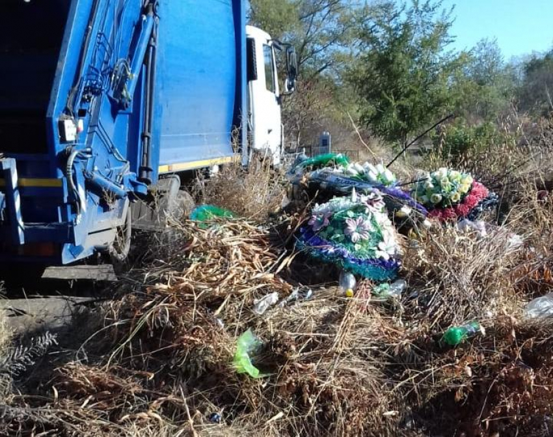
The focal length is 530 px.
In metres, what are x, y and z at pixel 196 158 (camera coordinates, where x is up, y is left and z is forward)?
(0.64, 0.86, 5.63)

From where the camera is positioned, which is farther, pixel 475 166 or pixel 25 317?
pixel 475 166

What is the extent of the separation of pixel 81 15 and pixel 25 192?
1260mm

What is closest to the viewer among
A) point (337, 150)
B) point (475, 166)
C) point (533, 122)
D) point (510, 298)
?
point (510, 298)

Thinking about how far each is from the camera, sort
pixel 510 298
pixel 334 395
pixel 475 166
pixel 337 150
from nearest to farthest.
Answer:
pixel 334 395 < pixel 510 298 < pixel 475 166 < pixel 337 150

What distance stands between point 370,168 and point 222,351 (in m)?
2.30

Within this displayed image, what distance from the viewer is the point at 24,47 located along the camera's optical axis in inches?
169

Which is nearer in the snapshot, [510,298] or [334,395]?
[334,395]

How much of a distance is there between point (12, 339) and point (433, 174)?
3382 mm

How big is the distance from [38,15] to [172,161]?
5.43 ft

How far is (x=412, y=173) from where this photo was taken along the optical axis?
5262mm

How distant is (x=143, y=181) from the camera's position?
4445 millimetres

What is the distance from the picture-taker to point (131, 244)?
438 cm

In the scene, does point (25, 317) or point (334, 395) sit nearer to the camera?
point (334, 395)

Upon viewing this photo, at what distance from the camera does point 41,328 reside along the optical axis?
3.70m

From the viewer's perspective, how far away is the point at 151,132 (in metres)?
4.40

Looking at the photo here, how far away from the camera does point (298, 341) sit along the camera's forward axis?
2.94m

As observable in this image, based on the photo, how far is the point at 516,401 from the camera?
281 centimetres

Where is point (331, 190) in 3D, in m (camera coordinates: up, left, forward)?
(0.23, -0.45, 4.31)

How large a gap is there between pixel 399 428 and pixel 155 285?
1.61 meters

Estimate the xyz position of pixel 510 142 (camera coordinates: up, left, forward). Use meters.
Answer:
(0.77, -2.34, 5.29)

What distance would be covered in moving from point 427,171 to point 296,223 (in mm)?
2056

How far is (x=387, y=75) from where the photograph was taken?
13.1m
